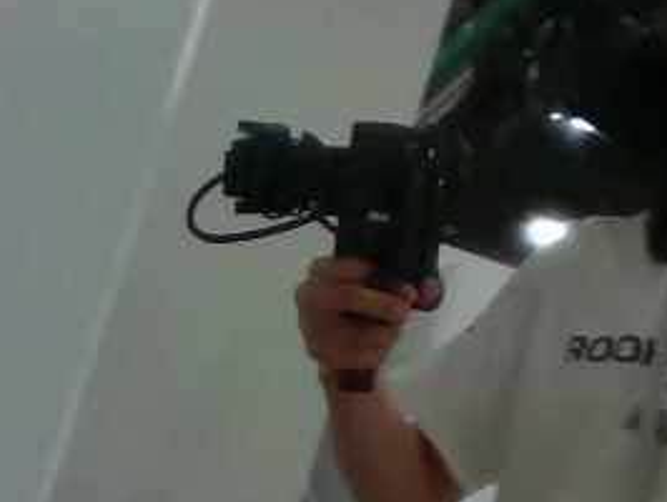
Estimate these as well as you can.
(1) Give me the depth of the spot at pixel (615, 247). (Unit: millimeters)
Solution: 1195
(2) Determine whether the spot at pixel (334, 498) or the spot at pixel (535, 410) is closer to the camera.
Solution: spot at pixel (535, 410)
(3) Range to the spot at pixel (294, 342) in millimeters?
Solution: 1933
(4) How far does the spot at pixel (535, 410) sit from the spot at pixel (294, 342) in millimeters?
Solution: 788
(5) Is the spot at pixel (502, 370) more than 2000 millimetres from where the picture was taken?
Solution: no
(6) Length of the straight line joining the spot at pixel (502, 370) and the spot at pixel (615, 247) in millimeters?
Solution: 128
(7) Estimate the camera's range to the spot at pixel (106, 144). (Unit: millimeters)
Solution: 845
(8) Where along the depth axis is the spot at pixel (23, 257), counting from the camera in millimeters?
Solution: 827
